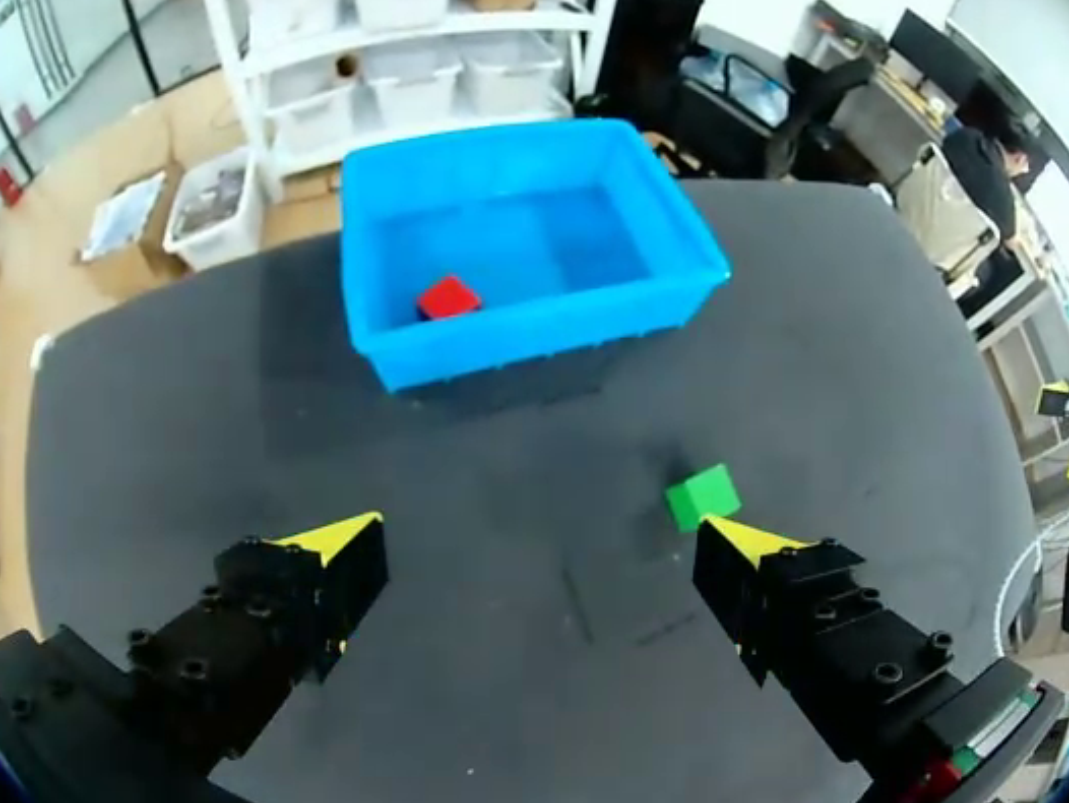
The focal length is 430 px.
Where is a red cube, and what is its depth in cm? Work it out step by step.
Position in the image: (452, 297)
Endpoints: (418, 303), (472, 292)
Size in the image = √((472 − 418)² + (303 − 292)²) = 55 px
Physical size ≈ 3.4 cm
Depth = focal length × physical size / size in the image = 430 × 3.4 / 55 = 26.6 cm
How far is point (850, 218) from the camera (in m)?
0.44
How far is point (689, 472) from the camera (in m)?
0.26
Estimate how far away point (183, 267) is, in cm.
104.3
